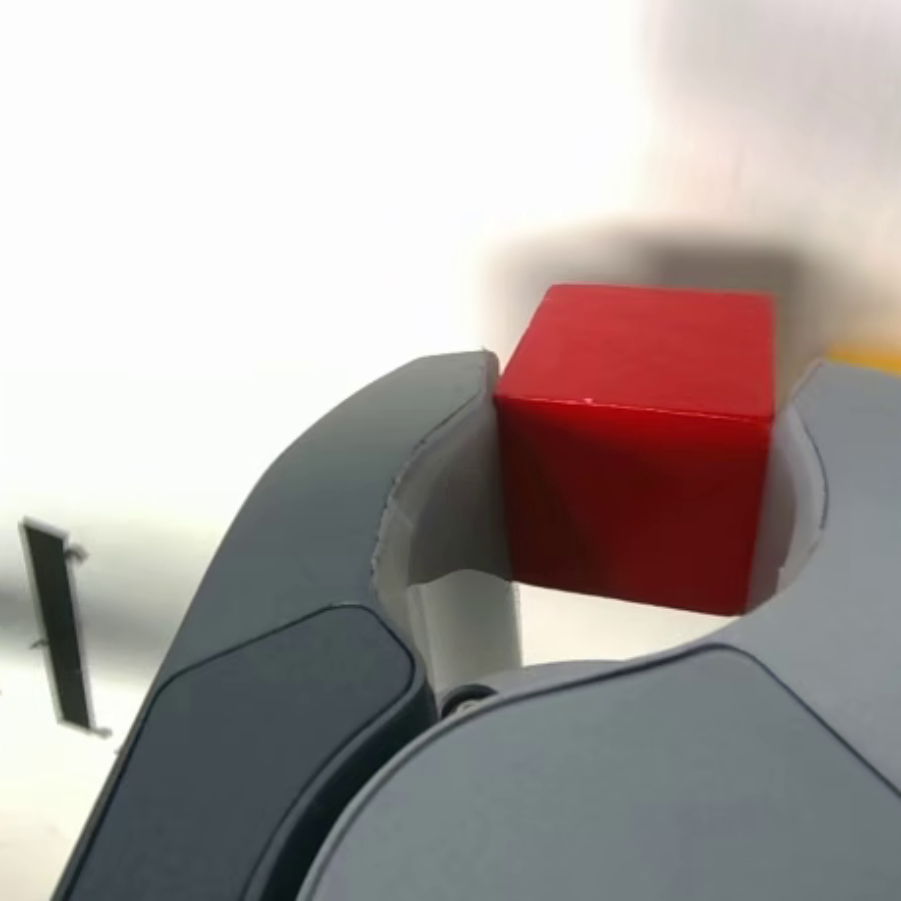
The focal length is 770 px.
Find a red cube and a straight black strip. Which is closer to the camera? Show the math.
Red cube: pixel (625, 479), depth ≈ 11.2 cm
Straight black strip: pixel (44, 542), depth ≈ 31.6 cm
Depths: 11.2 < 31.6
Closer: red cube
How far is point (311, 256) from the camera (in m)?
0.21
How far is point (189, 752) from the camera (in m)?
0.06
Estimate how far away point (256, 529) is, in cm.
8.7
